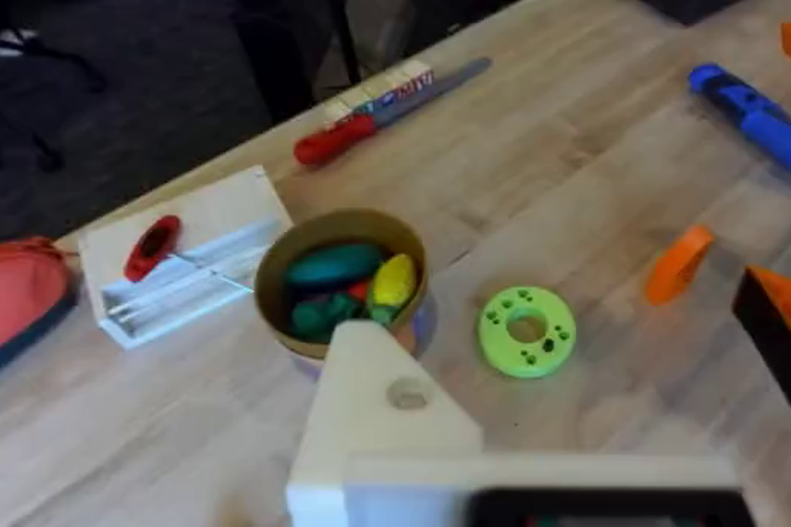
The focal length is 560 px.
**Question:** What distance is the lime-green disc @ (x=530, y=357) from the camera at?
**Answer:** Estimated at 0.495 meters.

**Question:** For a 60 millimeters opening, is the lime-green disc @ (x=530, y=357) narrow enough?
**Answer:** Nope.

